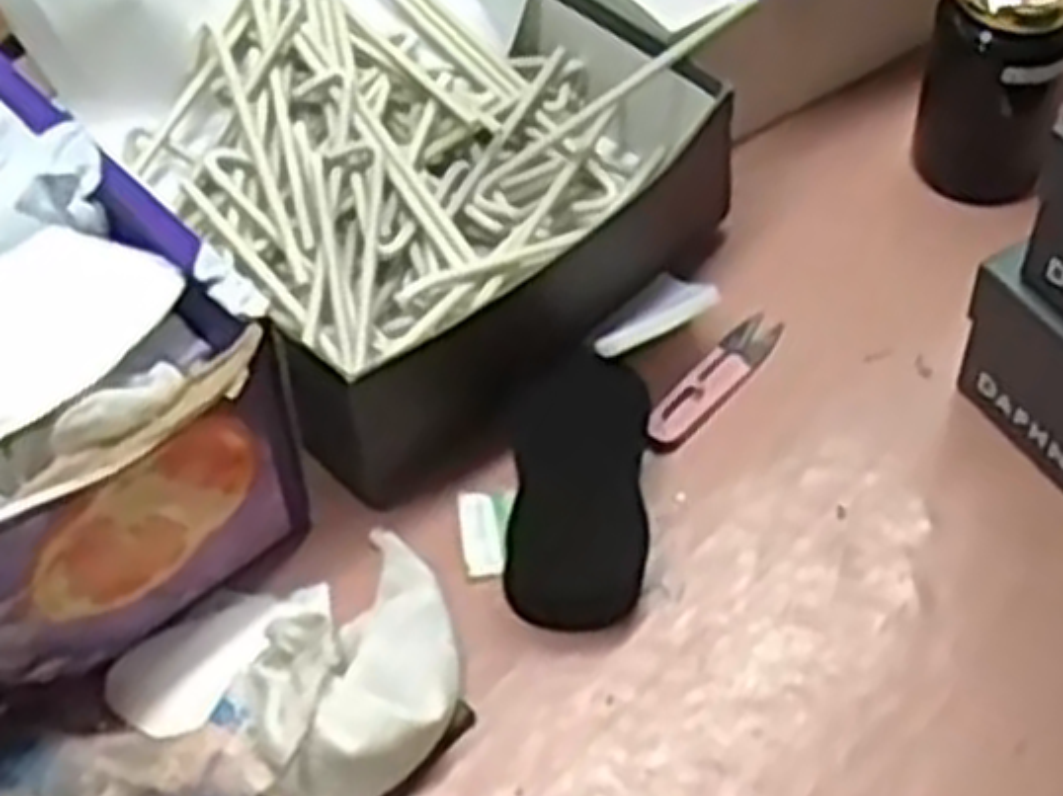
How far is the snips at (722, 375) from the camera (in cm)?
79.7
